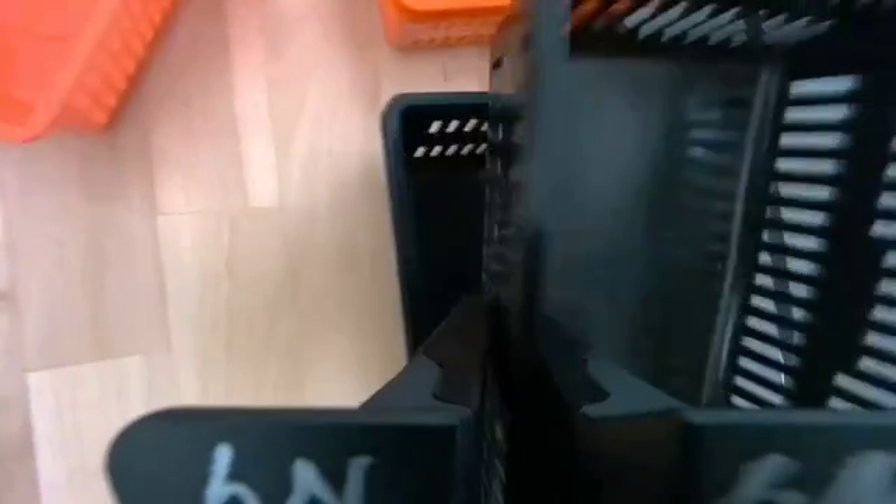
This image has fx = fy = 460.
With respect to the gripper tips, the lateral displacement of the orange basket at (58, 95) is 14.1 cm left.
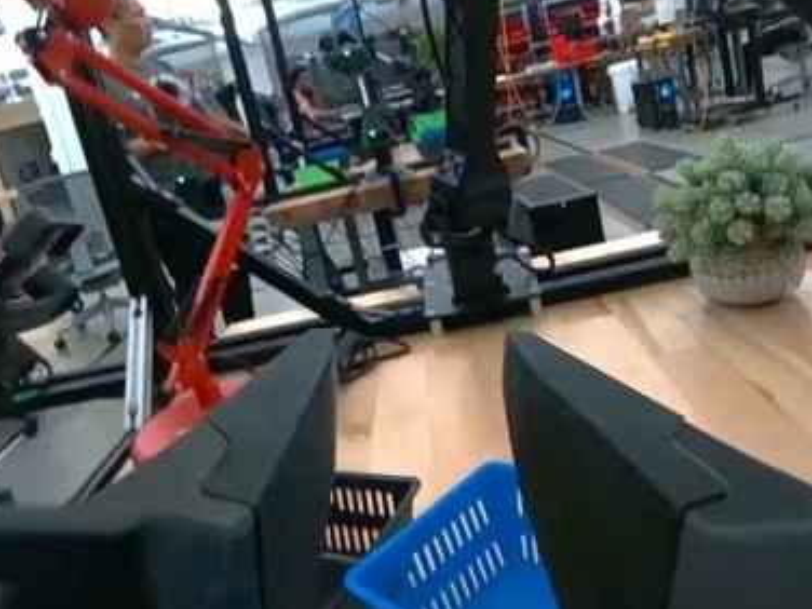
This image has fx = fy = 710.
With respect to the gripper tips, the lateral displacement of the black basket at (372, 497) is 0.4 cm left.
